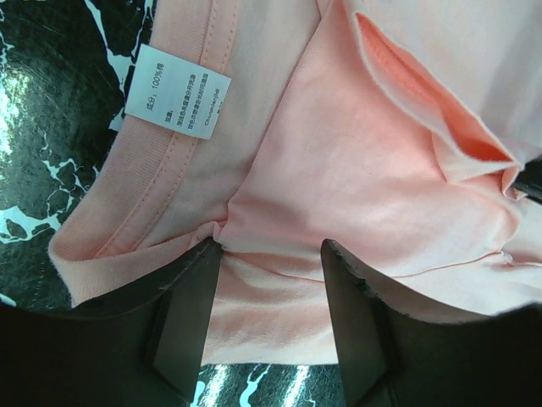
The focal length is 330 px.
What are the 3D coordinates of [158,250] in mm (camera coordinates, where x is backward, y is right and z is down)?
(-136, -47, 18)

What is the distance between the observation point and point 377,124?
0.168 m

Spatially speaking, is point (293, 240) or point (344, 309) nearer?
point (344, 309)

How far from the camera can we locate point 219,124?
134 millimetres

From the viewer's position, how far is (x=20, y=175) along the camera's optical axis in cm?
11.4

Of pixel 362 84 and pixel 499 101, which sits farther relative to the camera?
pixel 499 101

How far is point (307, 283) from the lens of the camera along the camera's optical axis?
17.2 cm

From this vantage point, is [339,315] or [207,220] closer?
[339,315]

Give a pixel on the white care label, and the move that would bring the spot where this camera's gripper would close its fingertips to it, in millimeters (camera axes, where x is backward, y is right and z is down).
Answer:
(178, 91), offset (26, -33, -62)

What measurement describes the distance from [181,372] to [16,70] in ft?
0.357

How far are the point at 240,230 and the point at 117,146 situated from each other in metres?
0.060

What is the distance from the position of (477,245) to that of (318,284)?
5.21 inches

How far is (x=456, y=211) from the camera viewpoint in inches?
8.34

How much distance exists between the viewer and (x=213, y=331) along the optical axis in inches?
6.19

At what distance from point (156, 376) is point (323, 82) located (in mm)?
131

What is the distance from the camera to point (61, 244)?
12.1 centimetres

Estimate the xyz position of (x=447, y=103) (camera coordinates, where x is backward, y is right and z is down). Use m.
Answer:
(-0.179, 0.096, -0.056)

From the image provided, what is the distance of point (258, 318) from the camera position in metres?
0.167
